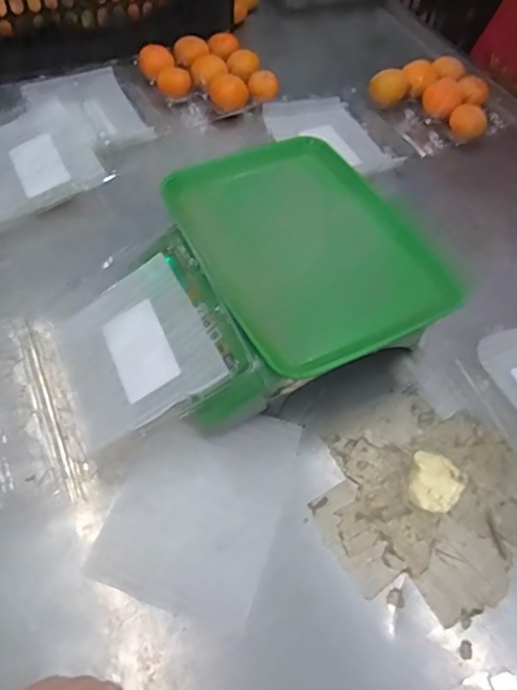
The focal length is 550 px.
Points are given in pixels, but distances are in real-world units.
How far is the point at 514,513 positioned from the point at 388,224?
33.4cm

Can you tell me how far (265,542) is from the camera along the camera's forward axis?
0.511 meters

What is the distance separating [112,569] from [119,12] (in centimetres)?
86.4

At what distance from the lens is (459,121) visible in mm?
860

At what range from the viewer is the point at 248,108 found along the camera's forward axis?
858mm

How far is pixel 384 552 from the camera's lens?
512 mm

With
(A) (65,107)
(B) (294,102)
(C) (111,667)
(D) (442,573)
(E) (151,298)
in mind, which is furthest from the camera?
(B) (294,102)

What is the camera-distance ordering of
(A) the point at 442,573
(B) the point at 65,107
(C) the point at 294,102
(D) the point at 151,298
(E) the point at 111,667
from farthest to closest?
(C) the point at 294,102 → (B) the point at 65,107 → (D) the point at 151,298 → (A) the point at 442,573 → (E) the point at 111,667

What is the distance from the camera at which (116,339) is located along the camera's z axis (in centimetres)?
57.0

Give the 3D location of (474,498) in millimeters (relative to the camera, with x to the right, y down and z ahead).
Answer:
(216, 154, 546)

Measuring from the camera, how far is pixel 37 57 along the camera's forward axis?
911 millimetres

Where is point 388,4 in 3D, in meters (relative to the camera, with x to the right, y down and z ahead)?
(0.286, -0.747, 1.199)

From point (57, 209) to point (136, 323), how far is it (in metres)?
0.263

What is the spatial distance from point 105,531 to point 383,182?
1.956ft

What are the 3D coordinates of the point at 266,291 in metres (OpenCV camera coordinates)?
(0.008, -0.054, 0.552)

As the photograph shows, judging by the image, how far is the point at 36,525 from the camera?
1.657ft

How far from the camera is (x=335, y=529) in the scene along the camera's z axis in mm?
521

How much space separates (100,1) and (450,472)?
0.878 metres

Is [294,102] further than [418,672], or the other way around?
[294,102]

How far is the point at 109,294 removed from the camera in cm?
59.2

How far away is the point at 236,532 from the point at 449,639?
0.678 feet

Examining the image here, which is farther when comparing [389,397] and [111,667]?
[389,397]
